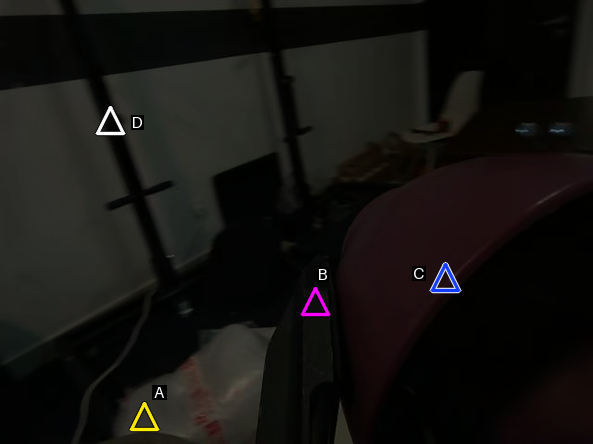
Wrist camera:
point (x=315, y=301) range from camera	79 mm
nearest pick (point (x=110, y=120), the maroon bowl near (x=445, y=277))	the maroon bowl near (x=445, y=277)
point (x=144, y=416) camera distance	881 mm
